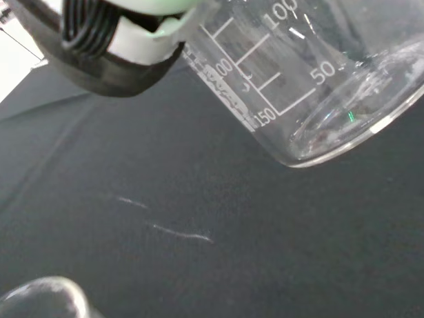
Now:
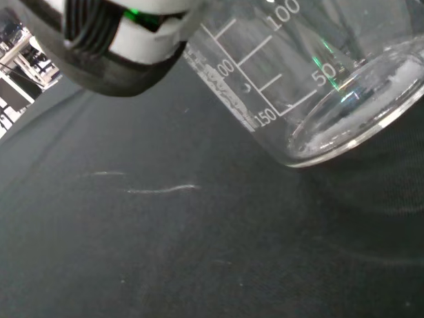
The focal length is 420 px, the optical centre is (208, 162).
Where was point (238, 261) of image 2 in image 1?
[242, 303]
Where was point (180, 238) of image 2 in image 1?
[201, 277]
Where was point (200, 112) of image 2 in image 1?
[210, 172]
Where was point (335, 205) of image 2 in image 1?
[302, 282]
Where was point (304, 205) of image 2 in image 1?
[284, 276]
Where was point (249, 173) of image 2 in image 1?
[249, 241]
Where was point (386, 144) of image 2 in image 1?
[334, 249]
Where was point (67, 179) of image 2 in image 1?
[91, 195]
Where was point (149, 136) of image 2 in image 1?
[166, 179]
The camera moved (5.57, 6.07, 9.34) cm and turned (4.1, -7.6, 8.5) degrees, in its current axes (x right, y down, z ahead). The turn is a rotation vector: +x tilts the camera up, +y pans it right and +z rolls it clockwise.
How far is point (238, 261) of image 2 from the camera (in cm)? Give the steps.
In image 1: (242, 303)
Lens distortion: small
Without the rotation = (242, 303) rotated by (-4.1, 7.6, -8.5) degrees = (325, 330)
Disparity in x = 325 - 238 = 87 px
Pixels from centre = 325 - 208 = 117 px
Depth = (focal length × move right - pixels from centre × move ahead) / disparity = (420 × 5.57 - 117 × 9.34) / 87 = (2339.4 - 1092.78) / 87 = 1246.62 / 87 = 14.3 cm
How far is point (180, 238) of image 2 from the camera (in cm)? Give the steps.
In image 1: (201, 277)
Lens distortion: small
Without the rotation = (201, 277) rotated by (-4.1, 7.6, -8.5) degrees = (277, 307)
Disparity in x = 277 - 180 = 97 px
Pixels from centre = 277 - 208 = 69 px
Depth = (focal length × move right - pixels from centre × move ahead) / disparity = (420 × 5.57 - 69 × 9.34) / 97 = (2339.4 - 644.46) / 97 = 1694.94 / 97 = 17.5 cm
